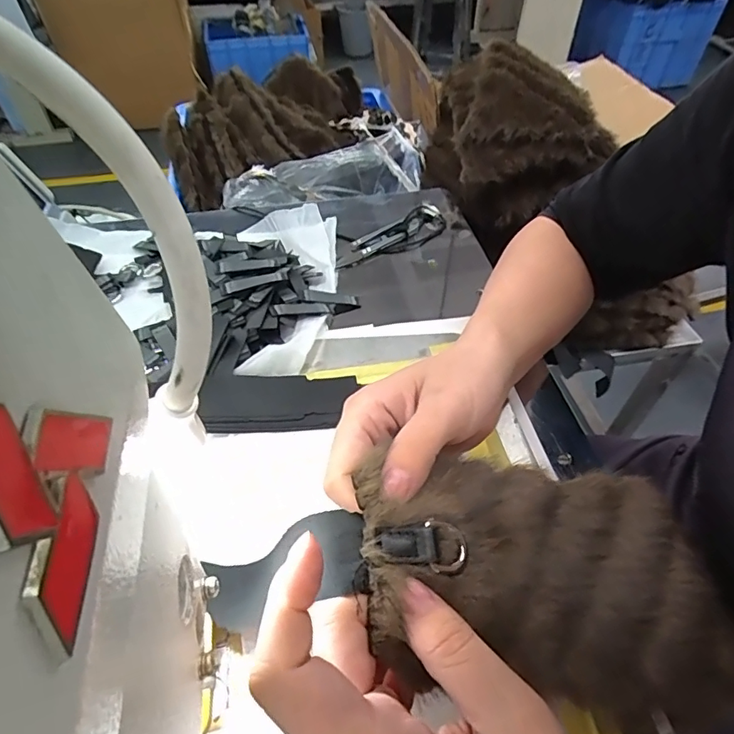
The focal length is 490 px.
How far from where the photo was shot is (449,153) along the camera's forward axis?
53.1 centimetres

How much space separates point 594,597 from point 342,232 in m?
0.351

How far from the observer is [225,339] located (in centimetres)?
34.7

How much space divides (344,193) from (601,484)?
17.13 inches

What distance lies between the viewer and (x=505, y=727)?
0.133 meters

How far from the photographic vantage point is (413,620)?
0.516 feet

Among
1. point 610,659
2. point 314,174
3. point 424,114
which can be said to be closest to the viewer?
point 610,659

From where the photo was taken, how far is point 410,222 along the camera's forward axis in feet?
1.507

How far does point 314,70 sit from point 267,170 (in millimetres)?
315

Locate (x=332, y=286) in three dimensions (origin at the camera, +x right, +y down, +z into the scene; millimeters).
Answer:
(-29, -67, 403)

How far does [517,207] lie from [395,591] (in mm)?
436

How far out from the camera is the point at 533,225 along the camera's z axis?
1.263ft

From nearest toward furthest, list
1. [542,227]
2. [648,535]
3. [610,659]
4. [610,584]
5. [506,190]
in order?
[610,659], [610,584], [648,535], [542,227], [506,190]

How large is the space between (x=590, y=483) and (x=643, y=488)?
1.44 inches

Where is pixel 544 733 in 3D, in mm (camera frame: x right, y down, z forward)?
(48, 100, 132)

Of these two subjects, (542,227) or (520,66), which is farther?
(520,66)

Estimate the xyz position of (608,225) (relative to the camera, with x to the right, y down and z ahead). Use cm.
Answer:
(16.0, -9.4, 32.2)

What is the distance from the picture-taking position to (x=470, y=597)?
17.0 cm

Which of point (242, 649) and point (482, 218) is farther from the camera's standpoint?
point (482, 218)

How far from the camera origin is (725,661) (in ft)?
0.728

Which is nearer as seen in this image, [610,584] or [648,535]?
[610,584]

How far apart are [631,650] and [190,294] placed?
23.1 centimetres

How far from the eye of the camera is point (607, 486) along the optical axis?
267mm
